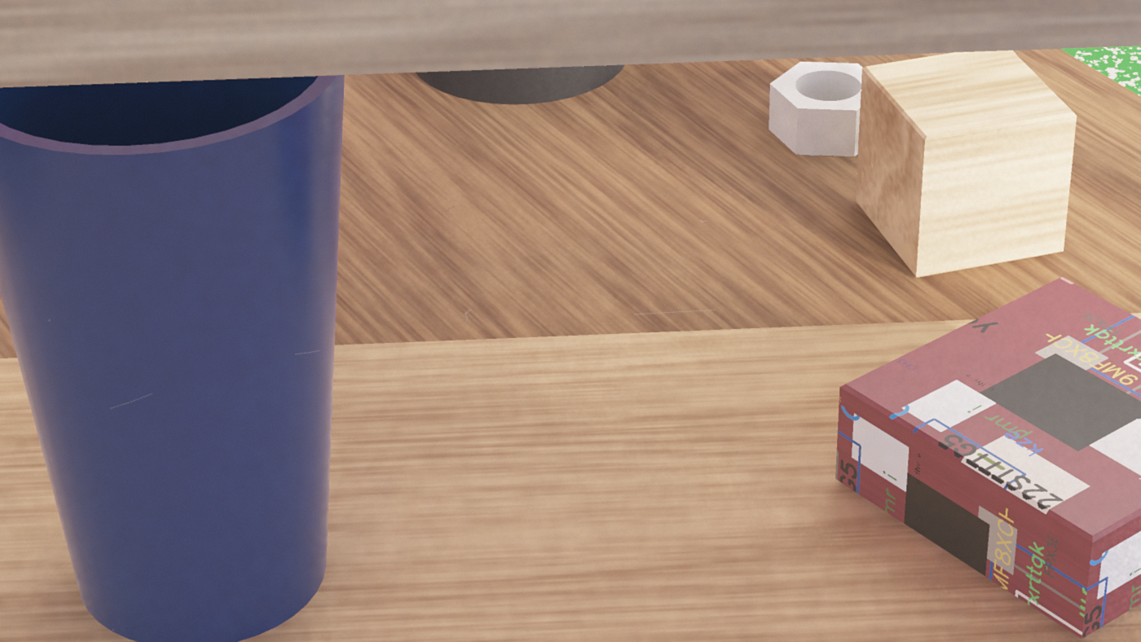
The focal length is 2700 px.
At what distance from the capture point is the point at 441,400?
569mm

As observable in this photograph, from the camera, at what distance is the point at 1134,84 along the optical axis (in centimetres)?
269.8

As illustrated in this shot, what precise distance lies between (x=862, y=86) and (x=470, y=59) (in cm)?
39.6

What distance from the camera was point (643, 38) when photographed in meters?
0.261

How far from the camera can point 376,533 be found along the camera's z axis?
1.739 feet

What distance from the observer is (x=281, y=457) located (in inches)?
19.04

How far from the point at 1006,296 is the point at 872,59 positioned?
12.4cm

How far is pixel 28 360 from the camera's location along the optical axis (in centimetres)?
47.4

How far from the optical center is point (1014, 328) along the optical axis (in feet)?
1.789

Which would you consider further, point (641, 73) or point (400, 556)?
point (641, 73)

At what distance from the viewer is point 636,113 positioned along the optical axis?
2.321 feet

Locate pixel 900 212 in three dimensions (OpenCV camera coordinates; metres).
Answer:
(0.078, -0.026, 0.638)

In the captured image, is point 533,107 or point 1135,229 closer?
point 1135,229

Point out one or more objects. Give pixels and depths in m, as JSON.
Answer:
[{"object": "cube", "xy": [963, 160], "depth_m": 0.622}, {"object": "nut", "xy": [817, 108], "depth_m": 0.680}]

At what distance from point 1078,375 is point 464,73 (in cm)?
23.4

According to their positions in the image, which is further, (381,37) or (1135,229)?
(1135,229)

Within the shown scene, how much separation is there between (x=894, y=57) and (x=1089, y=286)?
0.404ft

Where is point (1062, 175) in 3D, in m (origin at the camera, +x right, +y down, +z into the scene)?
(0.115, -0.034, 0.633)
